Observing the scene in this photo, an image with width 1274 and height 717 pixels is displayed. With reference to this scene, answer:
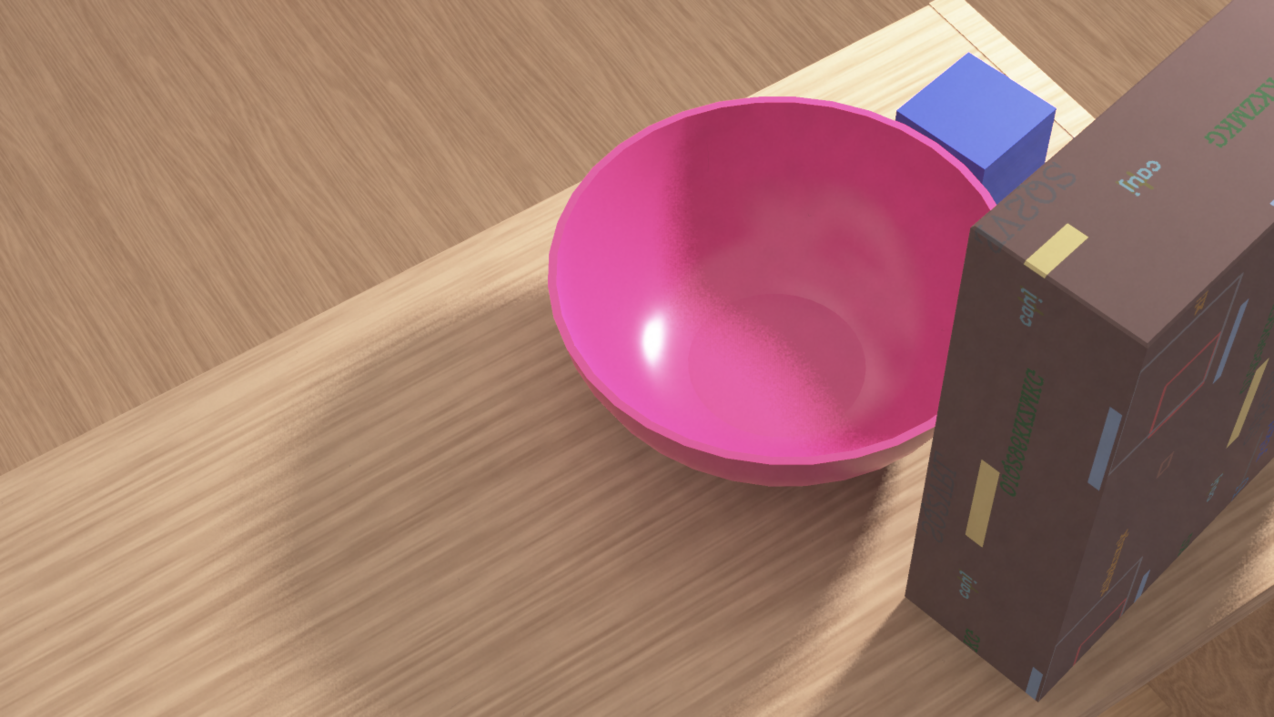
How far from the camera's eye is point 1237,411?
63.8 cm

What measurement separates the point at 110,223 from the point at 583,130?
23.57 inches

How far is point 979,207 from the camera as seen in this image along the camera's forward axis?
2.384ft

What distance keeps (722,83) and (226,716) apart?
204.8 centimetres

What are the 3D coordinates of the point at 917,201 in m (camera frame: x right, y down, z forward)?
(0.103, -0.058, 0.752)

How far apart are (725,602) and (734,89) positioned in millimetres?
1997

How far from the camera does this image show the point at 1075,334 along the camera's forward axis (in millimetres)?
535

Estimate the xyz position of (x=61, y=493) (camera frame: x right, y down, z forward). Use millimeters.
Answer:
(-204, 48, 727)

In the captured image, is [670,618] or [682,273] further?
[682,273]

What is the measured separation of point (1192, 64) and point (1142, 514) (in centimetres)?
13.9

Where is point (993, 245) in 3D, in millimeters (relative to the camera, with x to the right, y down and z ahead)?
(93, -30, 537)

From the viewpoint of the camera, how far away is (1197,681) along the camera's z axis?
0.941 m

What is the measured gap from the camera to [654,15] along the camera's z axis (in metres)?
2.727

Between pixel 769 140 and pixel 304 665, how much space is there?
25.6 centimetres

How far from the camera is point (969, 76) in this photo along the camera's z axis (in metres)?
0.782

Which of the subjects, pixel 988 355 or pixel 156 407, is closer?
pixel 988 355

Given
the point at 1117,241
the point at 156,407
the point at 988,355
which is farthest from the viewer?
the point at 156,407

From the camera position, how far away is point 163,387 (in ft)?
7.799

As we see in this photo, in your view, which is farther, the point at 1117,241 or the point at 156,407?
the point at 156,407

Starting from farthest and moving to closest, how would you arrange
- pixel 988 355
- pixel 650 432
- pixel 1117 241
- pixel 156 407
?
1. pixel 156 407
2. pixel 650 432
3. pixel 988 355
4. pixel 1117 241

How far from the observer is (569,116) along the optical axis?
8.600 ft

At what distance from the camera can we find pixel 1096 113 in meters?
2.610

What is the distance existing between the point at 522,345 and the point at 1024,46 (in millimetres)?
2036
